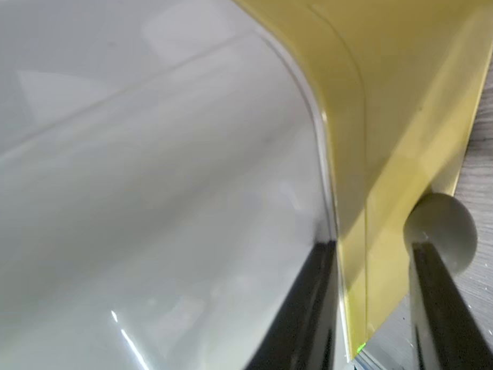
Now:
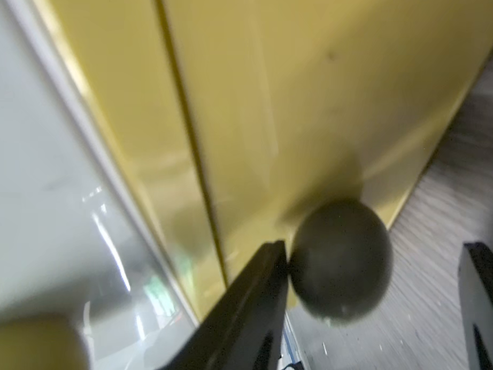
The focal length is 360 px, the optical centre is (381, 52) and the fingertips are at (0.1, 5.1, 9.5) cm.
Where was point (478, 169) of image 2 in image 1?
out of view
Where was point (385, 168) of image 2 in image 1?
[446, 161]
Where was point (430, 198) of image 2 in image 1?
[474, 170]
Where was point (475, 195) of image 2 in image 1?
out of view
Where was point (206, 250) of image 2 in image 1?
[359, 271]
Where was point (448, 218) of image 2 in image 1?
out of view
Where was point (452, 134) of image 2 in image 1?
[479, 120]
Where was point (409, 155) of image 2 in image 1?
[456, 146]
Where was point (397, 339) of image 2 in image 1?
[479, 288]
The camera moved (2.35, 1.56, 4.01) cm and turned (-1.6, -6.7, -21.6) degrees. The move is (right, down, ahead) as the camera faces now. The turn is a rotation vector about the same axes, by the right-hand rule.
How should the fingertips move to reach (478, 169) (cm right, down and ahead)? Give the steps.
Same point in image 1: out of view, so can't triangulate
Depth by eye: about 9.1 cm
Right of the camera: about 2.5 cm
Down from the camera: about 2.8 cm
Offset = (right, down, depth) - fingertips = (2.5, 2.8, 9.1) - (0.1, 5.1, 9.5) = (2.4, -2.3, -0.4) cm
Between the fingers? no
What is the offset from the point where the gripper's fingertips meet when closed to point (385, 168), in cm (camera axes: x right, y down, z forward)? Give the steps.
Same point in image 1: (446, 161)
Lens distortion: small
Corrected for the turn = (446, 161) rotated by (1.6, 6.7, 21.6) degrees = (445, 177)
Parallax in x = 445 - 385 = 60 px
Pixels from centre = 445 - 381 = 64 px
Depth = (focal length * move right - pixels from centre * move ahead) / parallax = (360 * 2.35 - 64 * 4.01) / 60 = (846 - 256.64) / 60 = 589.36 / 60 = 9.8 cm
Right of the camera: about 0.1 cm
Down from the camera: about 3.0 cm
Offset = (right, down, depth) - fingertips = (0.1, 3.0, 9.8) - (0.1, 5.1, 9.5) = (0.0, -2.1, 0.3) cm
Between the fingers? maybe
